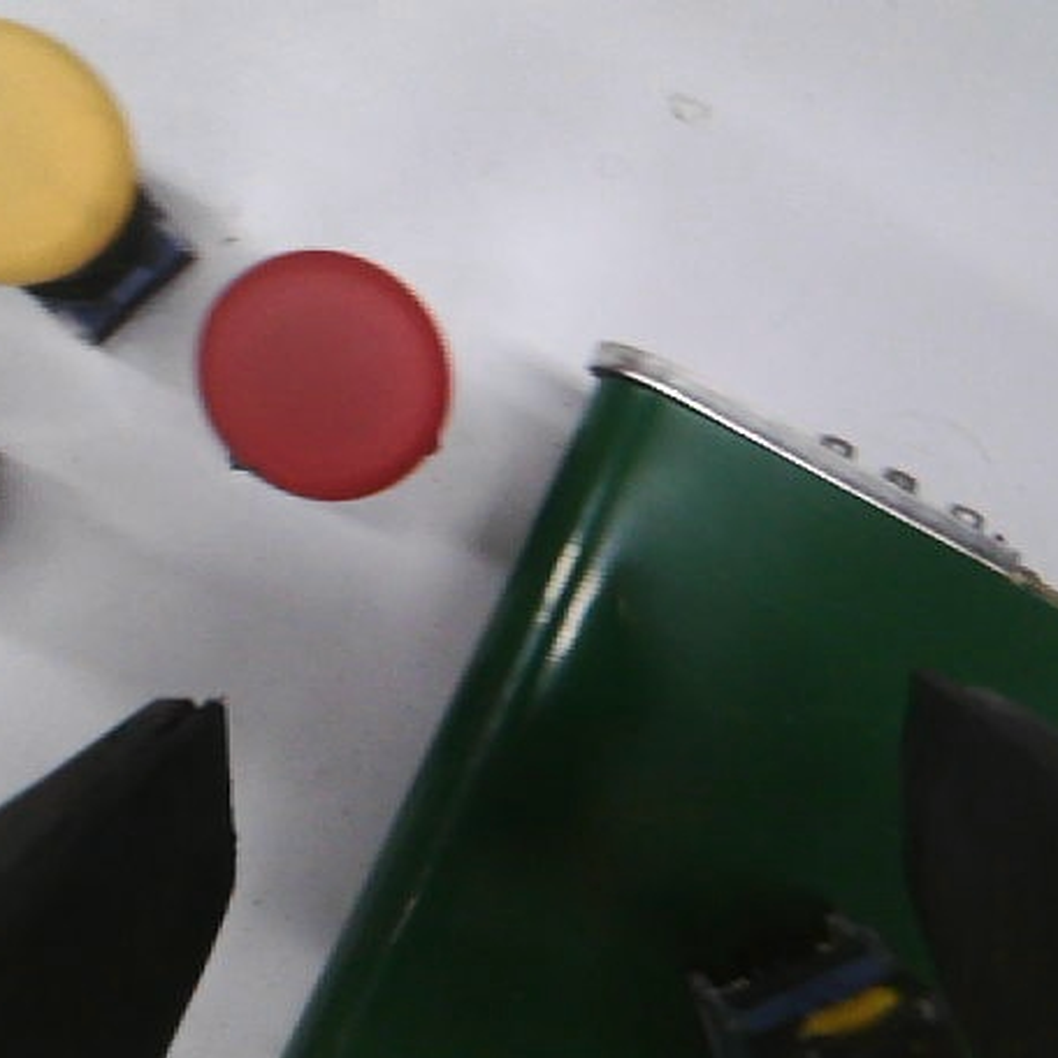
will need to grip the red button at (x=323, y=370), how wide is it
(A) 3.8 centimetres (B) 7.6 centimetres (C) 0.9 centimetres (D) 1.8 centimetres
A

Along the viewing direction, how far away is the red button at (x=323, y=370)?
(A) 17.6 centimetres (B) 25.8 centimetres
A

